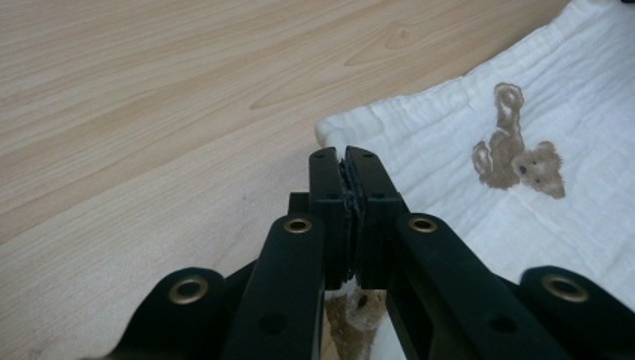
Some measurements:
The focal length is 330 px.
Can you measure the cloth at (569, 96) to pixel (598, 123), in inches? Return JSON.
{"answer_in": 1.1}
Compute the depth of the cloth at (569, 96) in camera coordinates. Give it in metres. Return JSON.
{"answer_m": 0.218}
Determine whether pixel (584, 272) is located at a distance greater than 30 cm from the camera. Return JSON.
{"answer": false}
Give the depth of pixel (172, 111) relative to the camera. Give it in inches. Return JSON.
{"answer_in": 7.6}
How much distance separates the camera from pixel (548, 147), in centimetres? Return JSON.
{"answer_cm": 20.7}
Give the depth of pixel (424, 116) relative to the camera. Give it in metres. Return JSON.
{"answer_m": 0.177}
